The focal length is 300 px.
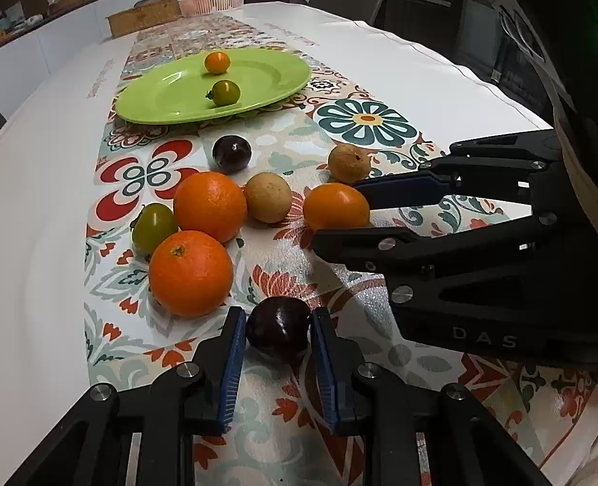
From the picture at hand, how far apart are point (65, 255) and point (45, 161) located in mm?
170

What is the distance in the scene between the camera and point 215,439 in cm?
10.0

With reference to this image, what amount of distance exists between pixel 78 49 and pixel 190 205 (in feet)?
6.95

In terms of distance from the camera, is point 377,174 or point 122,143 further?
point 122,143

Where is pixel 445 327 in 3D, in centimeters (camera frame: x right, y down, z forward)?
(4.1, 2.3, 7.2)

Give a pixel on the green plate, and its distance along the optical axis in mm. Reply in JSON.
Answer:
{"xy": [166, 93], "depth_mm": 284}

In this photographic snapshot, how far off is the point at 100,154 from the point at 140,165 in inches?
2.45

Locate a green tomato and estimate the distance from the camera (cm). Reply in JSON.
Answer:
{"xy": [226, 93], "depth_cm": 23.7}

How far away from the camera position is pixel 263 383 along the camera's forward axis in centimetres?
11.7

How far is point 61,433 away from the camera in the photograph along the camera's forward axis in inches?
1.65

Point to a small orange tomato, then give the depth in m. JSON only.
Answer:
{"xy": [218, 62], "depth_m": 0.297}

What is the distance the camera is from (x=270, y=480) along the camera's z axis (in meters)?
0.09

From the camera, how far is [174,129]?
9.46 inches

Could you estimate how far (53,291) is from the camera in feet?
0.45

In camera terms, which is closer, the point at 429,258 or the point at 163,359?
the point at 429,258

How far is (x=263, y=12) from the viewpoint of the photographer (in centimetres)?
72.6

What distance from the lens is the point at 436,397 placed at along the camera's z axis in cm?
7.1

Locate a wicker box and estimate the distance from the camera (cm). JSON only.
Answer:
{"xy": [142, 17], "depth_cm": 69.2}

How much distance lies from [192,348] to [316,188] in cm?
10.2

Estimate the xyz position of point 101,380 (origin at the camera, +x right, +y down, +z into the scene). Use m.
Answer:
(-0.095, 0.069, 0.109)

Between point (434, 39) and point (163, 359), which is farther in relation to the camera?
point (434, 39)

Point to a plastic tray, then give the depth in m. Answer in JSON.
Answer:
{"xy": [212, 3], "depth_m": 0.749}

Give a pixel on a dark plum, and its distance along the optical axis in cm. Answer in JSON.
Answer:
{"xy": [277, 334], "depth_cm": 11.0}
